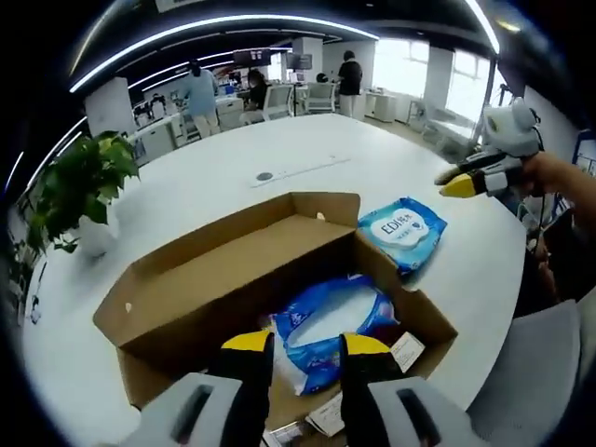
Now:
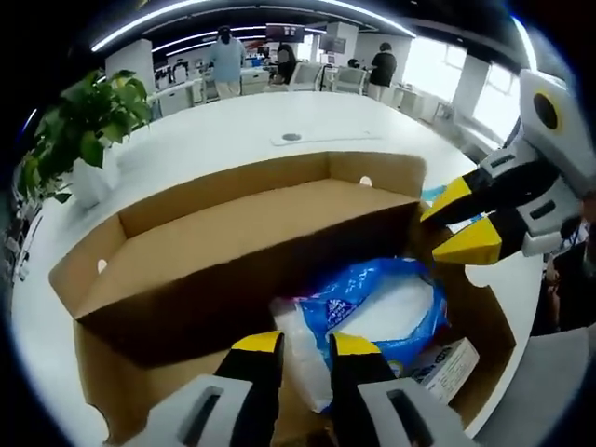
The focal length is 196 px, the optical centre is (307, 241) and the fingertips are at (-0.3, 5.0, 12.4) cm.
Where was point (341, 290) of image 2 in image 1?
[301, 305]
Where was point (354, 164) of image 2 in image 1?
[310, 202]
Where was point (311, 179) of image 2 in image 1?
[282, 217]
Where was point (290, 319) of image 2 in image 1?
[270, 328]
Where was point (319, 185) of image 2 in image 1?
[288, 223]
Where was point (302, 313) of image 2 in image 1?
[275, 324]
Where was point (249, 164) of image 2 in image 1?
[230, 214]
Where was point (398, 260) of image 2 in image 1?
[349, 277]
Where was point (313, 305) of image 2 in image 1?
[281, 318]
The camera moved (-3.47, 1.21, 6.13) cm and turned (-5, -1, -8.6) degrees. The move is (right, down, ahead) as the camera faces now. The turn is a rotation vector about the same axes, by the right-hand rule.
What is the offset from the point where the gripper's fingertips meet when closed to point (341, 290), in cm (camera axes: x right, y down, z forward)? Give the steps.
Same point in image 1: (301, 305)
Lens distortion: small
Without the rotation = (301, 305) rotated by (5, 1, 8.6) degrees = (297, 285)
Shift in x = 297 - 341 = -44 px
Pixels from centre = 297 - 307 = -10 px
Depth = (focal length × move right - pixels from centre × move ahead) / shift = (196 × (-3.47) - (-10) × 6.13) / (-44) = (-680.12 - (-61.3)) / (-44) = -618.82 / (-44) = 14.1 cm
Right of the camera = (x - centre x) × depth / focal length = (341 - 307) × 14.1 / 196 = 2.4 cm
Down from the camera = (y - centre y) × depth / focal length = (290 - 241) × 14.1 / 196 = 3.5 cm
From the fingertips = (right, down, depth) - fingertips = (2.4, 3.5, 14.1) - (-0.3, 5.0, 12.4) = (2.7, -1.5, 1.7) cm
If I closed now, would that point be between the fingertips? no
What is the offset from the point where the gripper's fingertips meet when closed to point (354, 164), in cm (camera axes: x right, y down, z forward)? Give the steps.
Same point in image 1: (310, 202)
Lens distortion: too large to triangulate
Estimated depth ≈ 21.7 cm
Right of the camera ≈ 5.6 cm
Down from the camera ≈ -9.3 cm
From the fingertips = (right, down, depth) - fingertips = (5.6, -9.3, 21.7) - (-0.3, 5.0, 12.4) = (5.9, -14.3, 9.3) cm
If I closed now, would that point be between the fingertips? no
